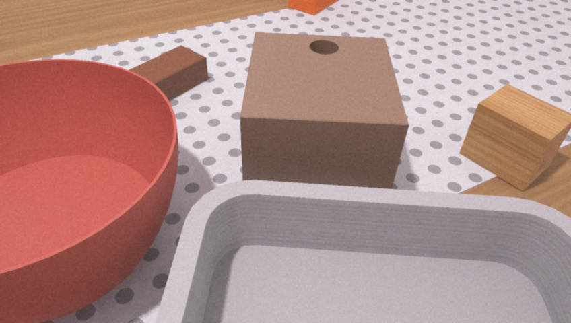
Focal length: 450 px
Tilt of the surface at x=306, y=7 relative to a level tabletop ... 90°
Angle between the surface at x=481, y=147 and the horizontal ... 90°
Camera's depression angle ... 42°
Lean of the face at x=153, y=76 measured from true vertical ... 90°
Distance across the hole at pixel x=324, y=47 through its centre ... 1.7 centimetres
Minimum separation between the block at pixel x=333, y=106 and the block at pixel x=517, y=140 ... 5.0 centimetres
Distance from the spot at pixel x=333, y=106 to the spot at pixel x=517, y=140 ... 10.7 centimetres
